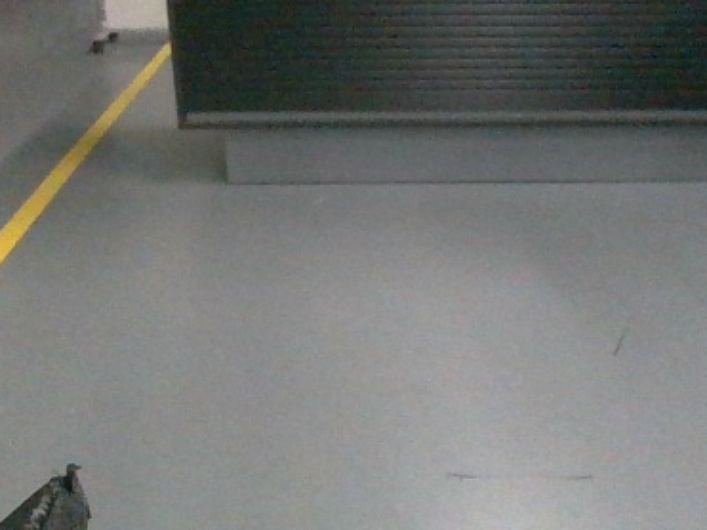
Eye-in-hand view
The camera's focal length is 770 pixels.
I'd like the distance from the camera to the spot at pixel (372, 44). Answer: around 171 centimeters
Tell me which of the spot at pixel (504, 500) and the spot at pixel (180, 115) sits nearer to the lens. Answer: the spot at pixel (504, 500)
Find the depth of the spot at pixel (425, 96). Answer: around 176 centimeters
Along the viewing direction, how far away is the spot at pixel (355, 0)? Answer: around 167 centimeters
How long would a straight line from the spot at pixel (355, 0) to the spot at pixel (180, 115) be? Answer: around 46 centimeters
The spot at pixel (534, 523): less than 180 centimeters from camera? Write 1 for yes and 0 for no. Answer: 1
